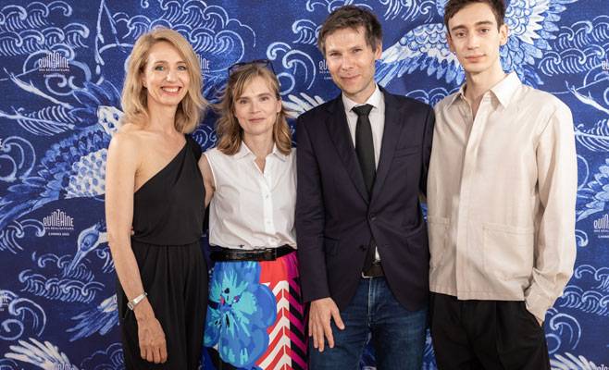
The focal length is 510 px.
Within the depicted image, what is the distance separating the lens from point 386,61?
7.73ft

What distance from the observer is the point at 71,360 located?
8.16 ft

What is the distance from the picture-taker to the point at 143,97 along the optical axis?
209 centimetres

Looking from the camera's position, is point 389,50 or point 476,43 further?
point 389,50

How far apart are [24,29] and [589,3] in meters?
2.58

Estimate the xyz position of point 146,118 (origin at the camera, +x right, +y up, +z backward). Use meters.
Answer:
(-0.63, 0.26, -2.05)

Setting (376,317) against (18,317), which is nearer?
(376,317)

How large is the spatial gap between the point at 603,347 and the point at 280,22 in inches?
83.5

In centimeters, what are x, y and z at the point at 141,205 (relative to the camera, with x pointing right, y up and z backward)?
(-61, -8, -193)

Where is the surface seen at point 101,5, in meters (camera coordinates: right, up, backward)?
(-0.94, 0.83, -2.37)

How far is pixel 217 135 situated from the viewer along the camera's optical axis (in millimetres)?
2326

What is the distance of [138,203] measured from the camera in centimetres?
193

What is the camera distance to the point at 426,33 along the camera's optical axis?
234 centimetres

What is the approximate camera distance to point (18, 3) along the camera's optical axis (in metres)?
2.41

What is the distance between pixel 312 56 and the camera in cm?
237

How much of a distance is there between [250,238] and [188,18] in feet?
3.55

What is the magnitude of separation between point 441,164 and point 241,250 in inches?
33.2

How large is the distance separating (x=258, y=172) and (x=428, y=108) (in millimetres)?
724

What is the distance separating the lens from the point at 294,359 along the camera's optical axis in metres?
2.01

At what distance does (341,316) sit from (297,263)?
29 cm

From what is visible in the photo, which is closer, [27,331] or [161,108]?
[161,108]
